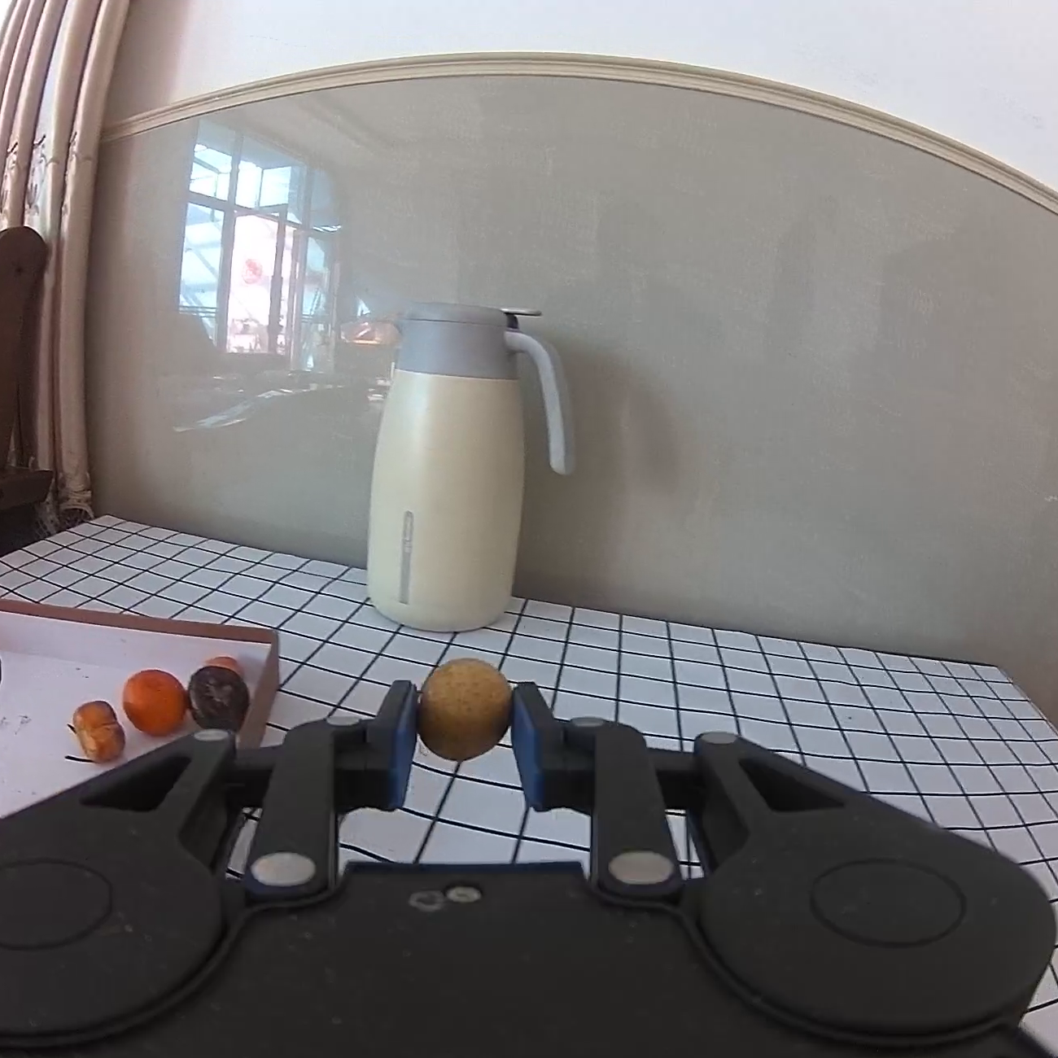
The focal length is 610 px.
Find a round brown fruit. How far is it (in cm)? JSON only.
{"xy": [463, 714], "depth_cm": 13.2}
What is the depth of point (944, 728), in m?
0.389
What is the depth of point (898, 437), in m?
0.489
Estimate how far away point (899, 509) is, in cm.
50.8
